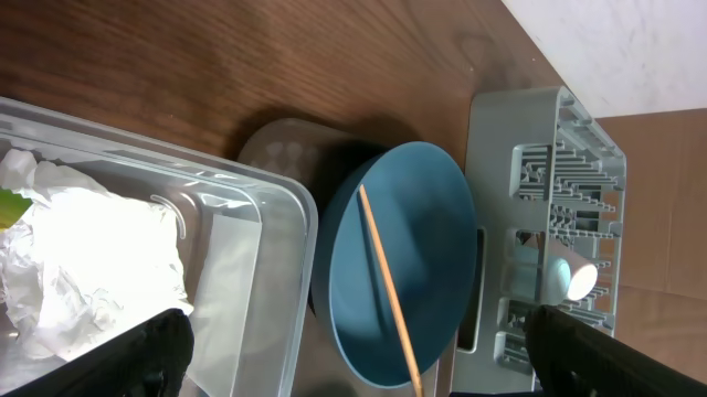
Horizontal alignment with the tissue requires moving which way, left or right? left
From the camera, how far is the tissue? 0.159 m
